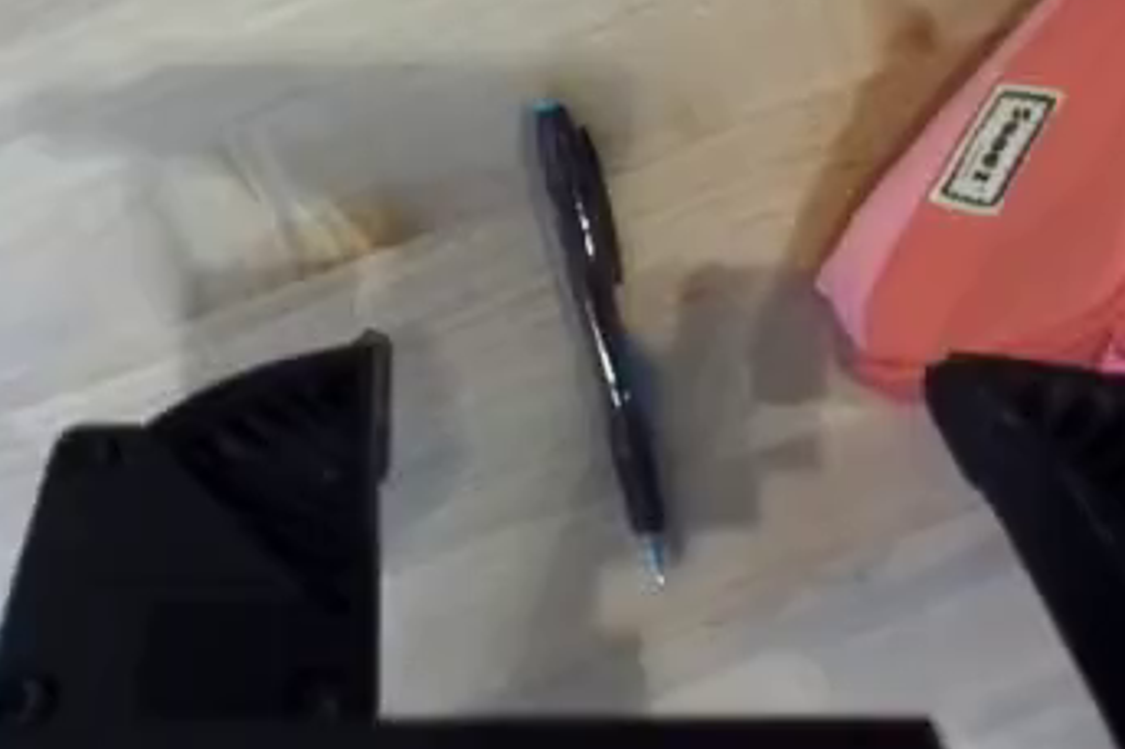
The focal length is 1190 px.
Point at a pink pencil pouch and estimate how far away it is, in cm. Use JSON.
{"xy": [1031, 230], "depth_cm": 30.6}
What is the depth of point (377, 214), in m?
0.35
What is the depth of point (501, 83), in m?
0.35
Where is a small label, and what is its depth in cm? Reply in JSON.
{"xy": [1002, 135], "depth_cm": 32.7}
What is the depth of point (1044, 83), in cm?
32.7
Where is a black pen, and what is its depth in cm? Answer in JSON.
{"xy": [567, 152], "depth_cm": 34.3}
